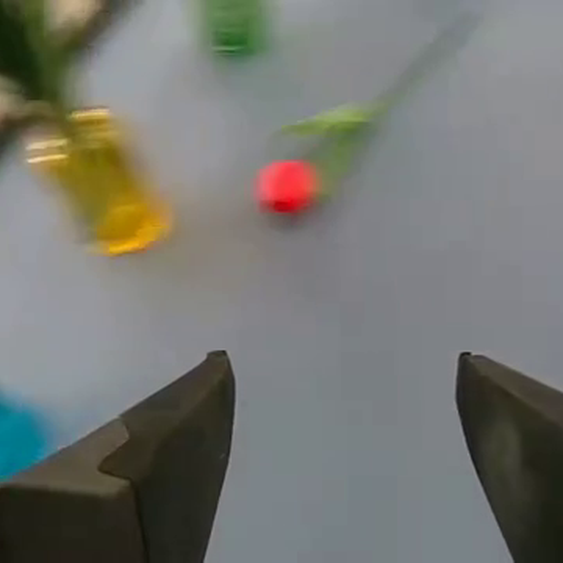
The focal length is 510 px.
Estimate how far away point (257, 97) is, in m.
0.474
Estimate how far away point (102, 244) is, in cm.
38.2
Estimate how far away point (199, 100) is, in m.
0.480
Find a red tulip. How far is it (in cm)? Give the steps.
Position in the image: (288, 177)
Opposite edges: (287, 161), (287, 213)
Apparent size = 213 - 161 = 52 px
Real size ~ 4.0 cm
Depth = focal length * real size / apparent size = 510 * 4.0 / 52 = 39.2 cm
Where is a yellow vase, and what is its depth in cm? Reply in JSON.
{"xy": [80, 155], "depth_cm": 32.6}
